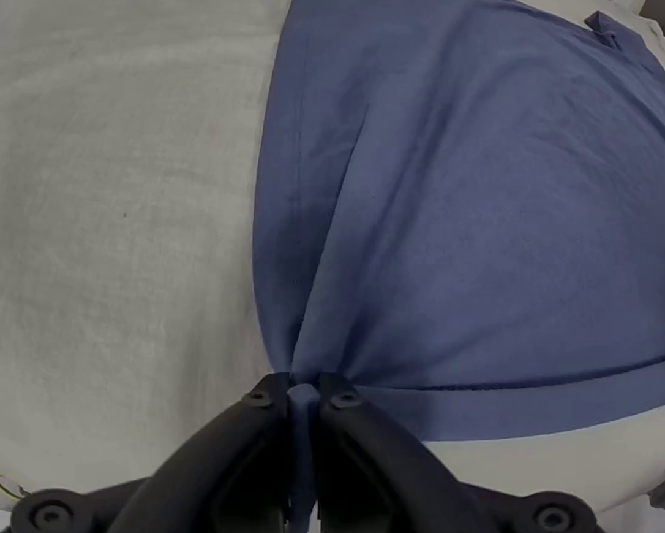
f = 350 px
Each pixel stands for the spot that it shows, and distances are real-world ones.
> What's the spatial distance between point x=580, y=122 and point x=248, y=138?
28.3 cm
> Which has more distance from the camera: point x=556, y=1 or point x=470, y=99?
point x=556, y=1
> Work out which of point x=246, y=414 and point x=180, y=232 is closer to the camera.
point x=246, y=414
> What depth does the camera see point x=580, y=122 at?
24.2 cm
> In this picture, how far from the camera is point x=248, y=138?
17.1 cm
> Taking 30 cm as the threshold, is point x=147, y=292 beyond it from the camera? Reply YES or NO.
NO
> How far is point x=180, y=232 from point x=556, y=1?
73.1 cm
